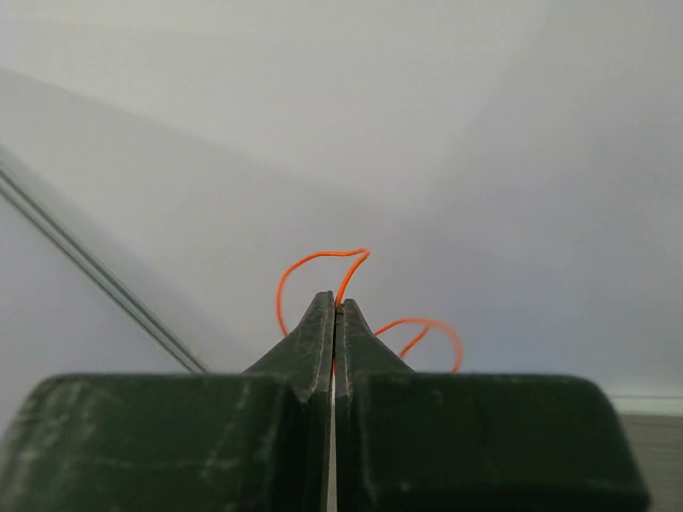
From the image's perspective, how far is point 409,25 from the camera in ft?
1.248

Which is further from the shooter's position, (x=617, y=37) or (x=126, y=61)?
(x=126, y=61)

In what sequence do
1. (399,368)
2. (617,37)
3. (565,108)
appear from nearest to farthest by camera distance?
(399,368) → (617,37) → (565,108)

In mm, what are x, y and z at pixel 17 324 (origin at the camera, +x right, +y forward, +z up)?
(-542, 688, -115)

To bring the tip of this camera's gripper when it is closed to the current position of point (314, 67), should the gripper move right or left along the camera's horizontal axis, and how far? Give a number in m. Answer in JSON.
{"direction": "left", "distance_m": 0.027}

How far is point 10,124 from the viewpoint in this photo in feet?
2.040

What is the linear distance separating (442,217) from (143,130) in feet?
1.342

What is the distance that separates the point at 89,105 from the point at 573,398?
66.5 cm

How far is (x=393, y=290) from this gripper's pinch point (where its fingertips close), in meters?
0.480

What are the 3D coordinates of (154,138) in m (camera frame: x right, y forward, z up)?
(-0.254, 0.559, 0.158)

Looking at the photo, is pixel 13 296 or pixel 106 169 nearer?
pixel 106 169

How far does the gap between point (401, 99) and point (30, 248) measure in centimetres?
68.7

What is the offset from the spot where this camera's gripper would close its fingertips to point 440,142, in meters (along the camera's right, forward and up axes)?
(0.107, 0.298, 0.139)

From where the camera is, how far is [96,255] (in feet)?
2.609

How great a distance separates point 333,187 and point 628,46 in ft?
1.055

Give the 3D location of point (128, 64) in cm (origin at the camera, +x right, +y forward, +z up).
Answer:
(-25.6, 49.3, 22.8)

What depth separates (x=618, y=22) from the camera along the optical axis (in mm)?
334

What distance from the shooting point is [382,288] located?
62.6 cm

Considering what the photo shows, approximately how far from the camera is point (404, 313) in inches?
25.52

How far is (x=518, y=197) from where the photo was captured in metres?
0.463

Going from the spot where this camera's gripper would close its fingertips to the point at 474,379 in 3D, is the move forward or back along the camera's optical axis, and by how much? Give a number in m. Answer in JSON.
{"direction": "back", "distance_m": 0.115}

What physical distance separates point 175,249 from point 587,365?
26.52 inches

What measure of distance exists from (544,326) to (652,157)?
270mm

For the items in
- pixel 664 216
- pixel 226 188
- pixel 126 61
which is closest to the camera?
pixel 664 216

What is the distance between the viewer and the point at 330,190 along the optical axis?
533 millimetres

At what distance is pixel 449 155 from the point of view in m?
0.453
